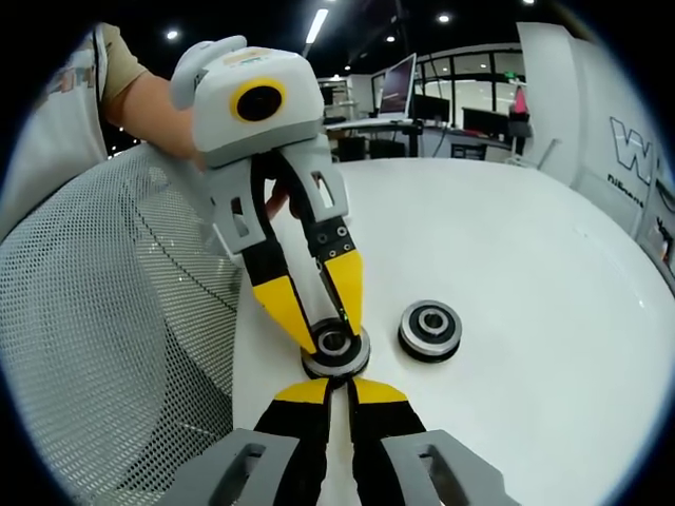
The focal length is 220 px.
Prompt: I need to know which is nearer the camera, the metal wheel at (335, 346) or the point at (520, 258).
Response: metal wheel at (335, 346)

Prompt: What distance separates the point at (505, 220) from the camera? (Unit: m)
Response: 0.268

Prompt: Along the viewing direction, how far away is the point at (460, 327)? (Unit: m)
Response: 0.125

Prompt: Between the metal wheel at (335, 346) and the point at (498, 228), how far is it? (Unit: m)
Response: 0.276

